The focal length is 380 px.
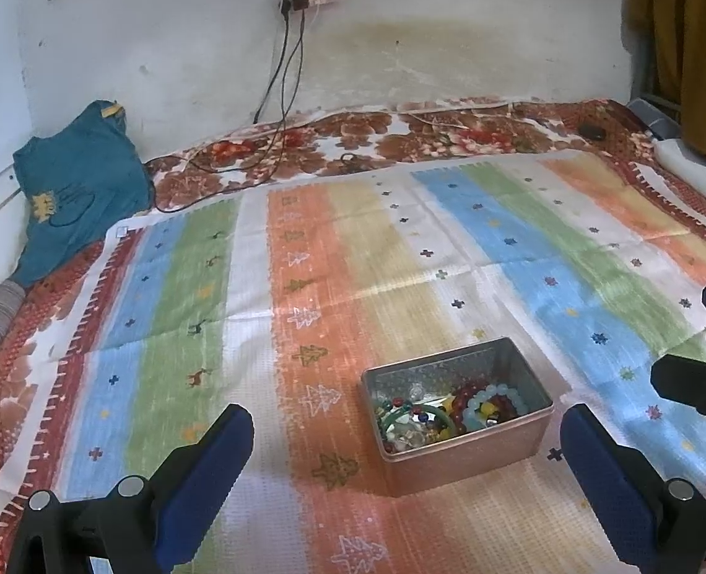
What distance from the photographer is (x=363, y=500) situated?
0.919ft

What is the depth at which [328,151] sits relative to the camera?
36.95 inches

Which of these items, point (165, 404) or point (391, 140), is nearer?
point (165, 404)

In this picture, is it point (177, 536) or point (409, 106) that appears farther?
point (409, 106)

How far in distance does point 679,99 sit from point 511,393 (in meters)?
1.28

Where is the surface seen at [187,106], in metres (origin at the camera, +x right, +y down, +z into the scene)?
(-0.511, -0.537, 0.979)

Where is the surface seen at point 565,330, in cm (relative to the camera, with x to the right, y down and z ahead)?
(25.2, 5.0, 40.2)

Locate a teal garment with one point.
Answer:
(78,186)

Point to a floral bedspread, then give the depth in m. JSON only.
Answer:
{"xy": [462, 131], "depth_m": 0.962}

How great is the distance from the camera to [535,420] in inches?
10.06

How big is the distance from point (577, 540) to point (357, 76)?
1.15 m

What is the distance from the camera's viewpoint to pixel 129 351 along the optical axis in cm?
45.6

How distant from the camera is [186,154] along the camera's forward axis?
39.21 inches

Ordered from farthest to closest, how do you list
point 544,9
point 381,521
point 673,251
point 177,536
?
point 544,9
point 673,251
point 381,521
point 177,536

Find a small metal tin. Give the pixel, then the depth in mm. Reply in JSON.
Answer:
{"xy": [465, 456], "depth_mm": 262}

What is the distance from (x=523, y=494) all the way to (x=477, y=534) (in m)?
0.05

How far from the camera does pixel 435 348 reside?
16.29 inches

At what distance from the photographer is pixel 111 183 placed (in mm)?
810

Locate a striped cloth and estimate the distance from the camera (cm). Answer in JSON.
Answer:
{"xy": [338, 279], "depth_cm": 53.4}

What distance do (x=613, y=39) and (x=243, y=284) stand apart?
4.751 ft

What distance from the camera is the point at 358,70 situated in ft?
3.25
